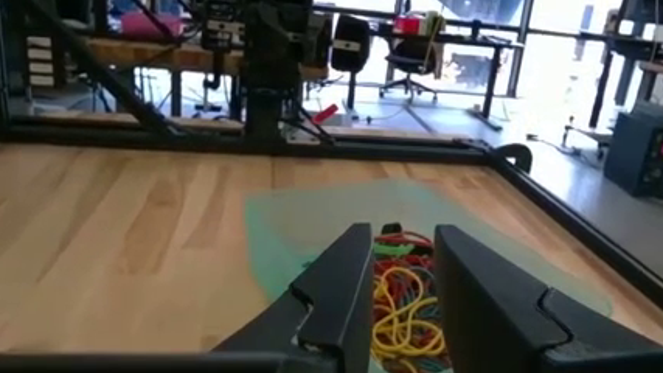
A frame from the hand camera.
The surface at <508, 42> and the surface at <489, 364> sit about 15 feet from each other.
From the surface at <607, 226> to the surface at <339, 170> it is 8 feet.
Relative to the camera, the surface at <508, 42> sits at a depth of 14 feet.
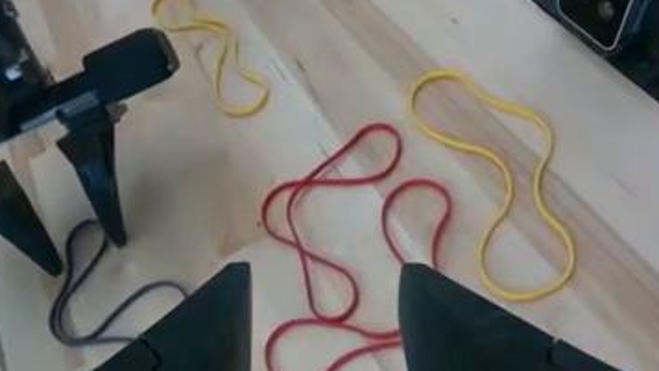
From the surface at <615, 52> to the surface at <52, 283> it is 1 foot.
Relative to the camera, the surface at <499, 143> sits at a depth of 1 foot.
